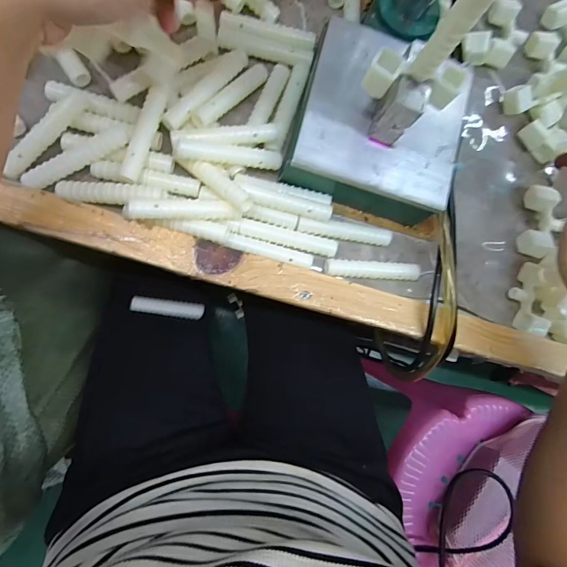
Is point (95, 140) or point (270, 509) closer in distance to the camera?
point (95, 140)

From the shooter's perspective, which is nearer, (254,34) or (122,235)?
(122,235)

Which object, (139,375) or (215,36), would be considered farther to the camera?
(139,375)

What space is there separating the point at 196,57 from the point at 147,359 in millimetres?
314

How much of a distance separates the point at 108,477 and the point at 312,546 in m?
0.222

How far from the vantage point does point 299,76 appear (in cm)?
30.3

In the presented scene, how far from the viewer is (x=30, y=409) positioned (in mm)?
350

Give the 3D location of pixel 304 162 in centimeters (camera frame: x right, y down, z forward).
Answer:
(1.5, -8.7, 26.1)

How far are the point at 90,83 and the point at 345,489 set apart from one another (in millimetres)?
426

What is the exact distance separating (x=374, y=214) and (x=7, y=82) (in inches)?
10.26

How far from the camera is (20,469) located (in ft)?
1.084

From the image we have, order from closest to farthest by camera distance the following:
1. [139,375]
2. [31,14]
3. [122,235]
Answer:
[31,14]
[122,235]
[139,375]

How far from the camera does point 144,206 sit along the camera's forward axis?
24.3 cm

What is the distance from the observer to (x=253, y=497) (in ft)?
1.050

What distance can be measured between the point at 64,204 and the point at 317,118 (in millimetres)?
189

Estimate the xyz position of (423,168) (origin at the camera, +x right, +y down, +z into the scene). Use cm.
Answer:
(10.7, -8.8, 27.5)

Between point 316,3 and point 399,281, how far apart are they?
0.258 meters

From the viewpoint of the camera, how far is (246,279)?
10.67 inches

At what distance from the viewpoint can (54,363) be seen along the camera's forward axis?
1.342 ft

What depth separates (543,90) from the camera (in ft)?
1.099

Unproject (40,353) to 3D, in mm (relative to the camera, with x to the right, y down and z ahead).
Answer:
(-268, 77, 399)

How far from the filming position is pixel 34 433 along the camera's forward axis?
34.7cm

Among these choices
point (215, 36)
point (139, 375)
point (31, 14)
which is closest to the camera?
point (31, 14)
